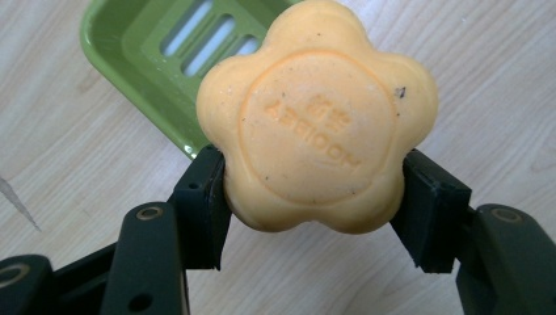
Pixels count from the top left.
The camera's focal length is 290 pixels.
What's the camera's distance to the point at 513,204?
=> 159 mm
Where in the image do you see an orange flower-shaped soap, and how far from the camera (in mm)?
=> 315,118, 58 mm
Point to the dish.
=> 140,62
